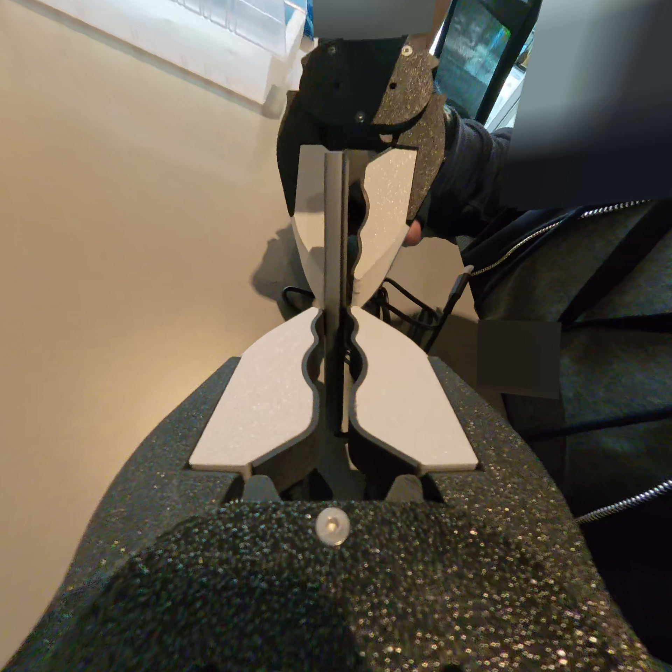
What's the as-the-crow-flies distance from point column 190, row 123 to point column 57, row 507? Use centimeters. 31.8 centimeters.
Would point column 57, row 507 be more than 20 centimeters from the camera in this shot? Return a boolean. False
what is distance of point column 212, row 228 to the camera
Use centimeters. 22.1 centimeters.
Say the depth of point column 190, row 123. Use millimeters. 272 millimeters.
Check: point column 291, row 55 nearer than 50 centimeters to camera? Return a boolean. True
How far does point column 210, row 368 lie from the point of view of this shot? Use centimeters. 16.9 centimeters.
